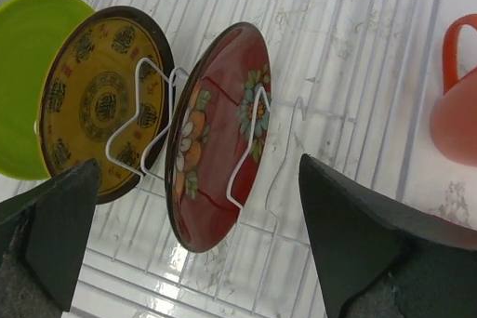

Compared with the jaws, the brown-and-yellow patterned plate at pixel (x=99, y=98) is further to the left in the image.
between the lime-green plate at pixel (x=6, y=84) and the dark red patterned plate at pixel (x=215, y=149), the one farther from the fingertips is the lime-green plate.
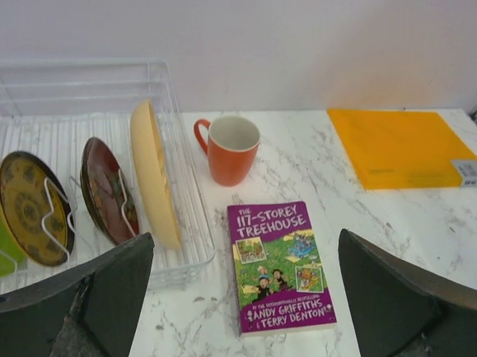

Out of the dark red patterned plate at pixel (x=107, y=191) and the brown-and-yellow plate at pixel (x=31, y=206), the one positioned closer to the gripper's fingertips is the dark red patterned plate.
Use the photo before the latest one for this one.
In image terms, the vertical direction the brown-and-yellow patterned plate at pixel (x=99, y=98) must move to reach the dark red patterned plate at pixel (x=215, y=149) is down.
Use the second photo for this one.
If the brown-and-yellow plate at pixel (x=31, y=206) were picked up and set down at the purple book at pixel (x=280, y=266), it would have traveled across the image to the right.
